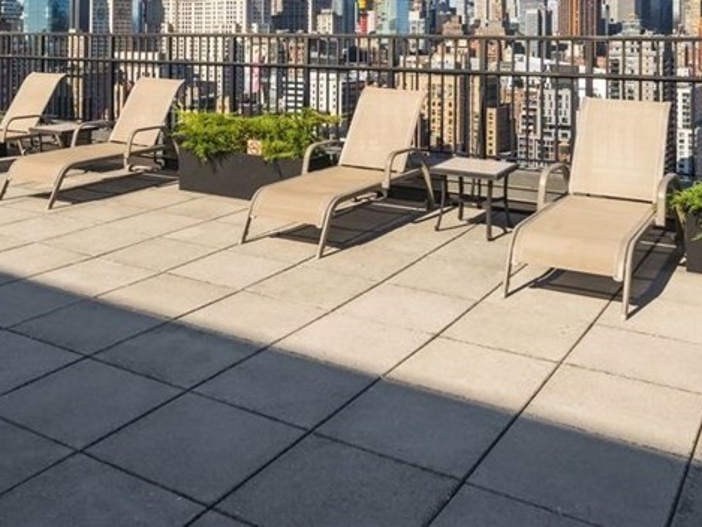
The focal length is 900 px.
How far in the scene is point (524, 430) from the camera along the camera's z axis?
3621 mm

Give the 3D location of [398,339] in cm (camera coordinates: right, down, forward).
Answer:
(24, 39, 472)

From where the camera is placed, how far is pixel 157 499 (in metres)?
2.96

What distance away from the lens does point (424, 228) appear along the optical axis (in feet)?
25.1

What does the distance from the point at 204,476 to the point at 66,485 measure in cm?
47

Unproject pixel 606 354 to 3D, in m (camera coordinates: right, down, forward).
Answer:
(1.27, 0.45, 4.60)

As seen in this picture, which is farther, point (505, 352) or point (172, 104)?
point (172, 104)

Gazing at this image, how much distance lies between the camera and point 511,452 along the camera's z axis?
11.2ft

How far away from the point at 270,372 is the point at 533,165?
508 centimetres

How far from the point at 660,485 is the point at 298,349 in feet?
6.18

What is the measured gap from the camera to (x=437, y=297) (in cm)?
557

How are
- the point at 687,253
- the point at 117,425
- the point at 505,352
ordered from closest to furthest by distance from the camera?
the point at 117,425
the point at 505,352
the point at 687,253

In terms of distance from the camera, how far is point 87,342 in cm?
451

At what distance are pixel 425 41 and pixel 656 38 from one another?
235 centimetres

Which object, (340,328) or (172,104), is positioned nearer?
(340,328)

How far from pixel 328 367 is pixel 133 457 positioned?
1234 millimetres

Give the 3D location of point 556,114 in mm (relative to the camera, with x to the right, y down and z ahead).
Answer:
(1781, -1304, 8050)

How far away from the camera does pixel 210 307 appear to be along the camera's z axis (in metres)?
5.18

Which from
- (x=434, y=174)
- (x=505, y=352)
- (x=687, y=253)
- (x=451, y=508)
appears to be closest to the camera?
(x=451, y=508)

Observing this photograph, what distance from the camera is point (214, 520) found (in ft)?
9.32

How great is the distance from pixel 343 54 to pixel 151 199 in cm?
261

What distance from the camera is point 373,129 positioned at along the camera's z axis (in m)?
7.97

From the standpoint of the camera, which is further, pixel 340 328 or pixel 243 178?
pixel 243 178
